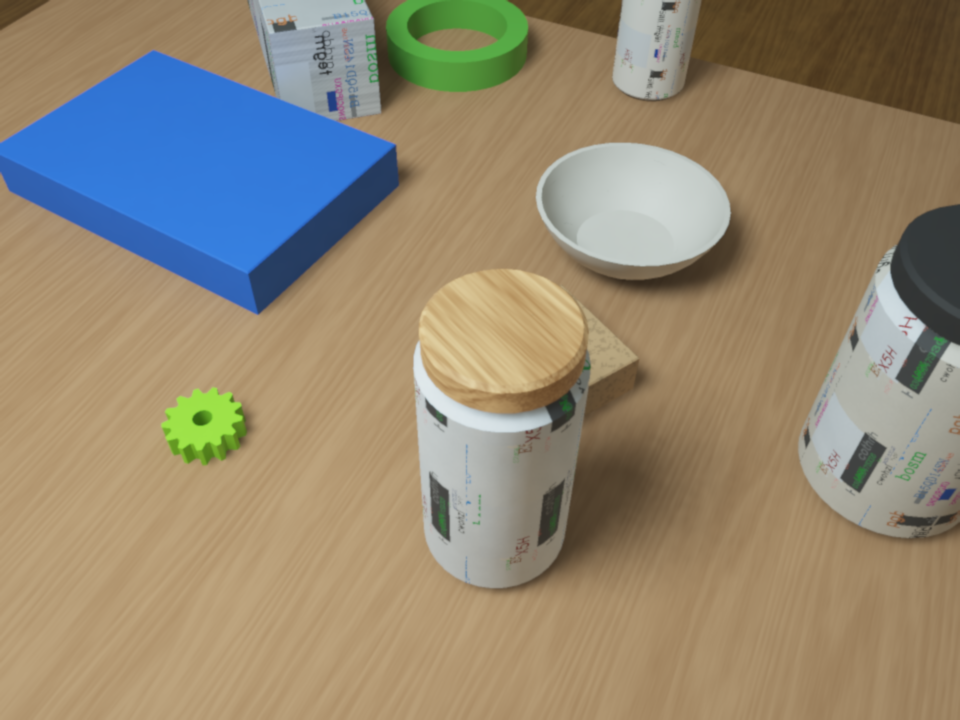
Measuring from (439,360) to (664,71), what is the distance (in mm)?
416

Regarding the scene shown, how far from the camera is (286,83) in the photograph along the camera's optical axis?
23.87 inches

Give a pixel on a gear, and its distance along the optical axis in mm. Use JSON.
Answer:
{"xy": [204, 426], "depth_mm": 445}

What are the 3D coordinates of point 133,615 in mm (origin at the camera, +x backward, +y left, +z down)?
(-394, 151, 111)

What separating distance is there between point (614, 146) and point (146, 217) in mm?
283

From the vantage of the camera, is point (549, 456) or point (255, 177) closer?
point (549, 456)

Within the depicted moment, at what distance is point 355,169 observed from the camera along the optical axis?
549mm

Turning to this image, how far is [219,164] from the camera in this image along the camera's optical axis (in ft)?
1.806

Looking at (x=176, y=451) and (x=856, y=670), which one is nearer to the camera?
(x=856, y=670)

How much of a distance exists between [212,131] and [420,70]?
16.7 cm

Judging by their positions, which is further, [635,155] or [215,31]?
[215,31]

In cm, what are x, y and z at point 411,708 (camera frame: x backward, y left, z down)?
(-36.9, 2.8, 14.2)

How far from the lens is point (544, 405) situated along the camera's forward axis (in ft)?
1.018

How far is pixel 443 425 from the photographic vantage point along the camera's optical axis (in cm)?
32.2

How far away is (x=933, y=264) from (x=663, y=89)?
1.138ft

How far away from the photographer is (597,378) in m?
0.452

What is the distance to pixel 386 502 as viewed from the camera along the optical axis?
1.421ft

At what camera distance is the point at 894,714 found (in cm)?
36.9
